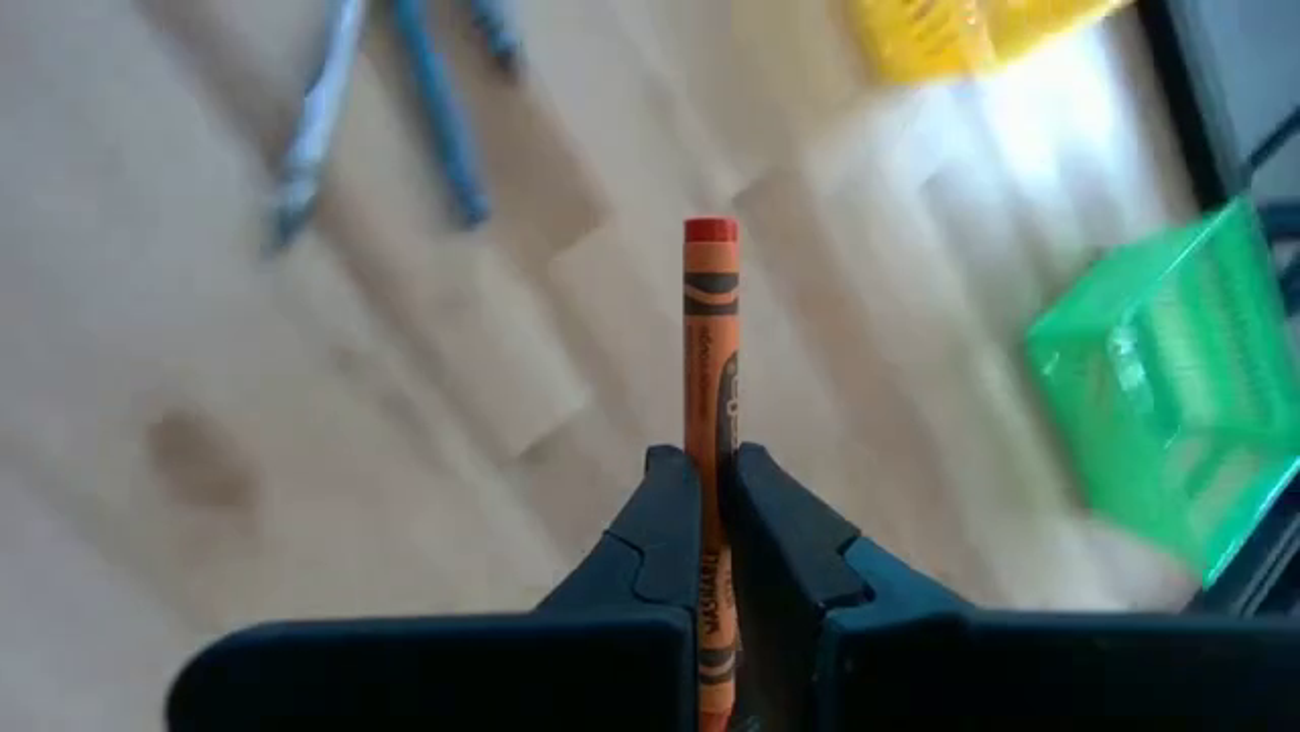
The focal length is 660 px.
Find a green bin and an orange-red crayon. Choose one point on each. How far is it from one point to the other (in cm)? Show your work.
Green bin: at (1162, 364), depth ≈ 37.6 cm
Orange-red crayon: at (711, 232), depth ≈ 9.9 cm
Difference in the image plane ≈ 28.1 cm
Depth difference = 37.6 - 9.9 = 27.7 cm
Straight-line distance = √(difference in the image plane² + depth difference²) = √(28.1² + 27.7²) = 39.5 cm
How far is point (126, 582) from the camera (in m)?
0.18
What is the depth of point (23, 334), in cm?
17.2
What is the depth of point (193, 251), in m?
0.19
